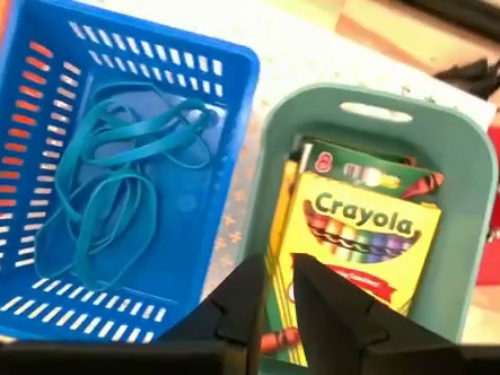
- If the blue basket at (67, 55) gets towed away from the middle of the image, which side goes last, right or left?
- right
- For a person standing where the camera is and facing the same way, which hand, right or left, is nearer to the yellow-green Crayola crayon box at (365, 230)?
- right
